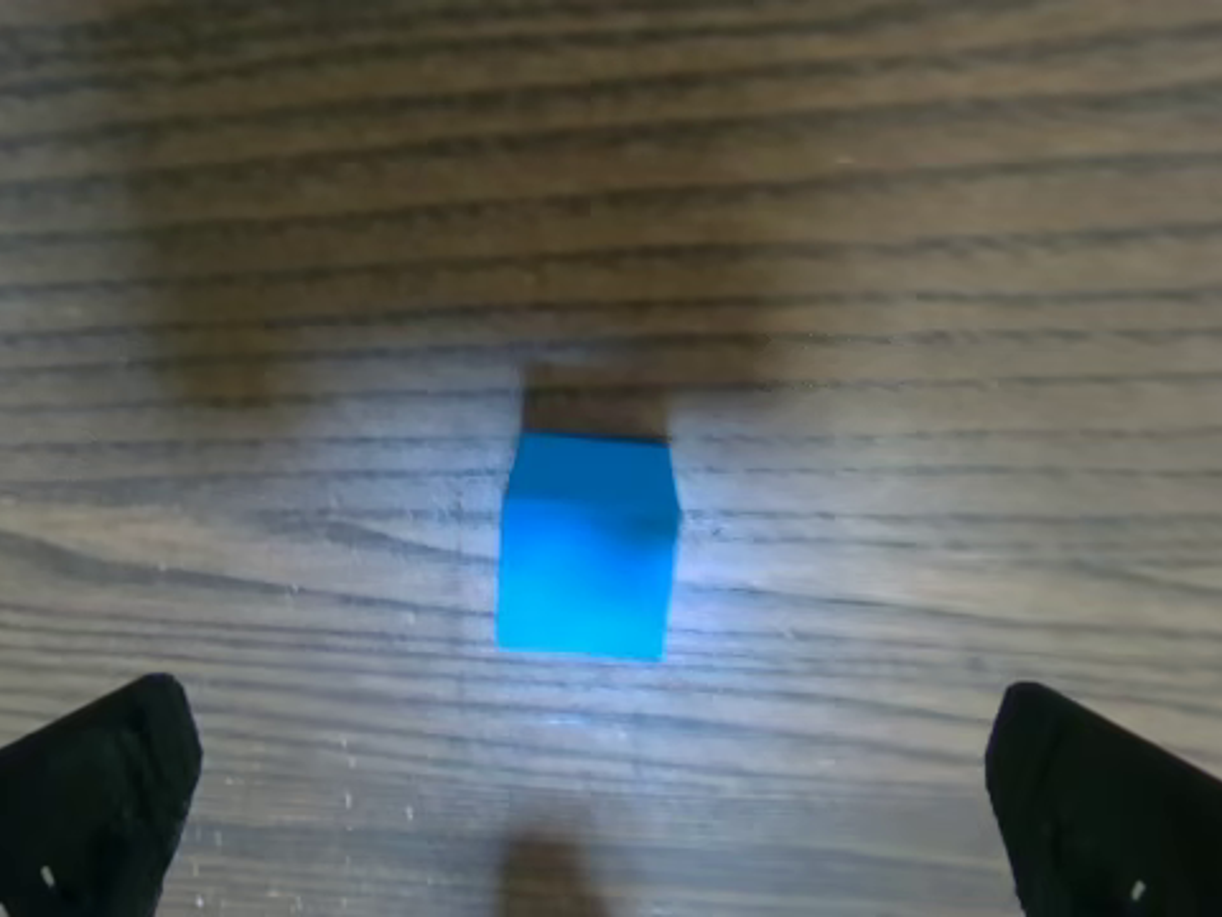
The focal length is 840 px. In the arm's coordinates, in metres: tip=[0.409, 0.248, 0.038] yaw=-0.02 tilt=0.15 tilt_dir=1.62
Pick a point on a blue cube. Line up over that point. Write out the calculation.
Blue cube: at (594, 510)
Going straight down, the gripper lands at: (593, 603)
Offset right in the picture ≈ 0.000 m
Offset up in the picture ≈ 0.015 m
Picture right, in the arm's axes = (cos(yaw), sin(yaw)) = (cos(-0.02), sin(-0.02)) = (1.000, -0.020)
Picture up, in the arm's axes = (-sin(yaw), cos(yaw)) = (0.020, 1.000)
Move = offset right × picture right + offset up × picture up = 0.000 × (1.000, -0.020) + 0.015 × (0.020, 1.000) = (0.000, 0.015) m
Goal = tip + move = (0.409, 0.248) + (0.000, 0.015) = (0.409, 0.263) m
Distance to move = √(0.000² + 0.015²) = 0.015 m
Lined up to begin with (within 0.02 m)? 0.015 < 0.02, so yes
